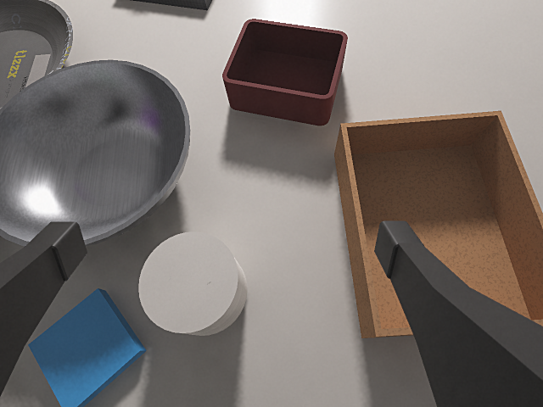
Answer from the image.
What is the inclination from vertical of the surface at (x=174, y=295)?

90°

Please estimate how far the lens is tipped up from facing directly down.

24°

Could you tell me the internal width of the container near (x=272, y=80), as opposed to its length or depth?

2.3 in

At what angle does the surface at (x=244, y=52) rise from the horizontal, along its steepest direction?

90°

